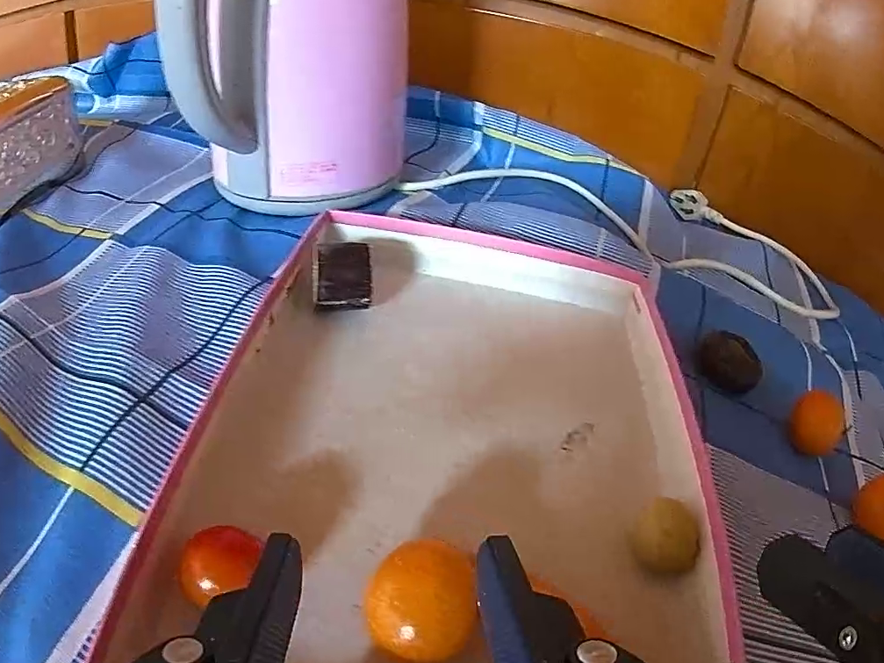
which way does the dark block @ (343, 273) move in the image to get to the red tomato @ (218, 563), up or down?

down

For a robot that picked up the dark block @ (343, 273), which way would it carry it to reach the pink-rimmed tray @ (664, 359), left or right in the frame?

right

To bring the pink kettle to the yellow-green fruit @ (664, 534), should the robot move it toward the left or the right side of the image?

right

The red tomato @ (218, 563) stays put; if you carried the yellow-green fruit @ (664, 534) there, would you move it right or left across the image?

left

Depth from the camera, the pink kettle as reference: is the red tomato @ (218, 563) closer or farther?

closer

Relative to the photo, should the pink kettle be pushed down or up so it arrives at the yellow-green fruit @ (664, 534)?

down

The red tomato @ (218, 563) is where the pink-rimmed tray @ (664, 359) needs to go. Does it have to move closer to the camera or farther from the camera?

closer

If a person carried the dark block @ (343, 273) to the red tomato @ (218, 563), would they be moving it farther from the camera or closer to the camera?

closer

